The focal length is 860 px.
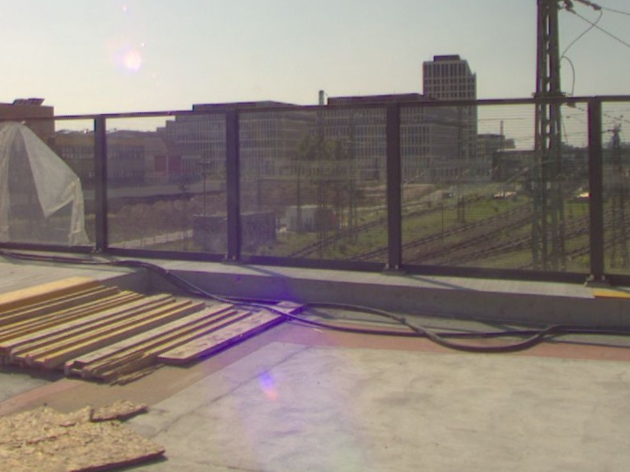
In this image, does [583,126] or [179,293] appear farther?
[179,293]

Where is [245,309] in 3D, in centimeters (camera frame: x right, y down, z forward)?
(-75, 73, 901)

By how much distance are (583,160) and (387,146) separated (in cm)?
198

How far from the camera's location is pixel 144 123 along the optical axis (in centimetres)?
1082

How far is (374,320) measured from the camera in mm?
8579

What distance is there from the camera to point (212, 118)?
10469mm

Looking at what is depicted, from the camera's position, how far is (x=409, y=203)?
9.58 meters

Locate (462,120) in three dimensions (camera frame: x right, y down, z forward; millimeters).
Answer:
(1532, -1200, 9399)

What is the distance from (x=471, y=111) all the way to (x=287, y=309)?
9.11 ft

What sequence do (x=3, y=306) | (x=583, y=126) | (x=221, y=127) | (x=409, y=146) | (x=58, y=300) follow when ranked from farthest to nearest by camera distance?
(x=221, y=127)
(x=409, y=146)
(x=583, y=126)
(x=58, y=300)
(x=3, y=306)

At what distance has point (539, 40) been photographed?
1976 cm

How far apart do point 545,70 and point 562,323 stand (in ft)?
40.7

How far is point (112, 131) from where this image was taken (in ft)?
36.1

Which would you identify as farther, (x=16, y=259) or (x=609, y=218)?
(x=16, y=259)

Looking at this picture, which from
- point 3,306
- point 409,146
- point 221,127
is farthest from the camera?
point 221,127

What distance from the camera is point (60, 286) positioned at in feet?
28.6

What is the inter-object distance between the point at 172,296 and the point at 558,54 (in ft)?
44.4

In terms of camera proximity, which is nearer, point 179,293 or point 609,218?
point 609,218

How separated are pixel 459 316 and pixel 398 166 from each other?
175cm

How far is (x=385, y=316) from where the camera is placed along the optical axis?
8.77 metres

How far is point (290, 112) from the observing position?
10.1 m

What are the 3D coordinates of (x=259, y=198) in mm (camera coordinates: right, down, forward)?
(-692, -443, 10348)

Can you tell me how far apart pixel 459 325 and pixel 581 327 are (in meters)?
1.07
